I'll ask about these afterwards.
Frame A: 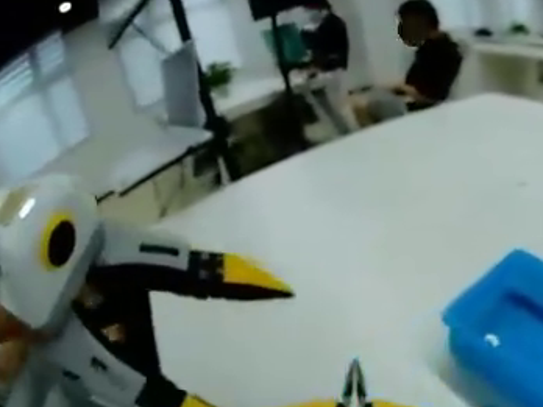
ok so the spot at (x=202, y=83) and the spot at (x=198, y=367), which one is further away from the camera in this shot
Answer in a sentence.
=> The spot at (x=202, y=83) sits farther back.
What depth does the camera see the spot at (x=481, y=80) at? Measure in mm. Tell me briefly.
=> 2666 mm, roughly.
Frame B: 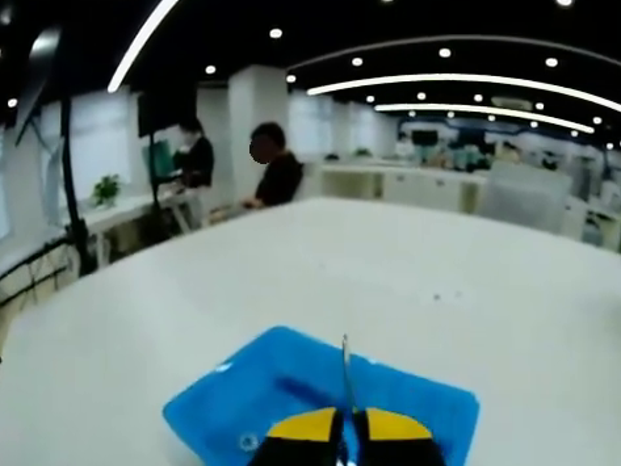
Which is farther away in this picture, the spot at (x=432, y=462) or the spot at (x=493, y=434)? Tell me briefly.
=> Looks like the spot at (x=493, y=434).
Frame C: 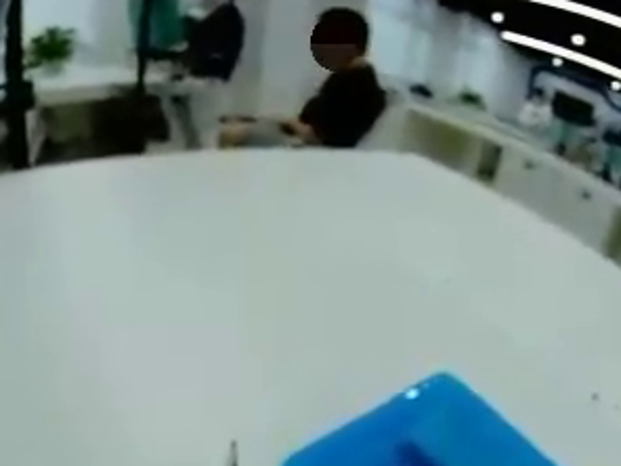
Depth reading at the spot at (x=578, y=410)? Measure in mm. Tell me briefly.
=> Depth: 311 mm.
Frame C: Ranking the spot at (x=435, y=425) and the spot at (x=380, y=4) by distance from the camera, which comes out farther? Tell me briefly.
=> Looks like the spot at (x=380, y=4).
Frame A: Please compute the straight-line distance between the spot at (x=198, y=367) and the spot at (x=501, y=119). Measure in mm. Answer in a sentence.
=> It comes to 880 mm.
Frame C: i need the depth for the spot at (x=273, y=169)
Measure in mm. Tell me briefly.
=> 729 mm.
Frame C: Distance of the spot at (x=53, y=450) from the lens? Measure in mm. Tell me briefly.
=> 179 mm or so.
